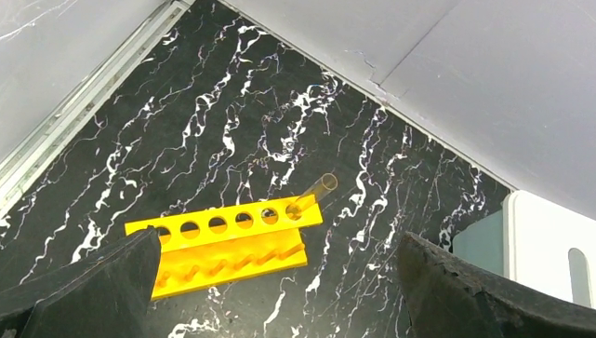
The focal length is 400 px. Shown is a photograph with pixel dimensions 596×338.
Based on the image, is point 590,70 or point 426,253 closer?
point 426,253

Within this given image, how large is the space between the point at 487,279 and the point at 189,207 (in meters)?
0.487

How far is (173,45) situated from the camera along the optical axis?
0.634m

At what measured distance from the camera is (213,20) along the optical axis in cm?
68.4

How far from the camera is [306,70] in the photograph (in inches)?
28.08

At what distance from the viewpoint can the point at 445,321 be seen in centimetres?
10.4

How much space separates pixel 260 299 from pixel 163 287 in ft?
0.422

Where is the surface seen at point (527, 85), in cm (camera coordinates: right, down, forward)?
(35.7, -12.9, 64.1)

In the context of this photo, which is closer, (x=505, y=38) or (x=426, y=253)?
(x=426, y=253)

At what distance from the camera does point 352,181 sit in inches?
25.75

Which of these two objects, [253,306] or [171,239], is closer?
[171,239]

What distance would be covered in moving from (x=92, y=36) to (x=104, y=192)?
22.0 cm

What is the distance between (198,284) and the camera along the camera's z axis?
1.608 ft

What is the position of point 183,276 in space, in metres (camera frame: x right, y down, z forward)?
(-0.142, 0.133, 0.487)

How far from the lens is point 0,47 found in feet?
1.315

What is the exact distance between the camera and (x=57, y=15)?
457 mm

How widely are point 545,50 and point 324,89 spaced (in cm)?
33.1

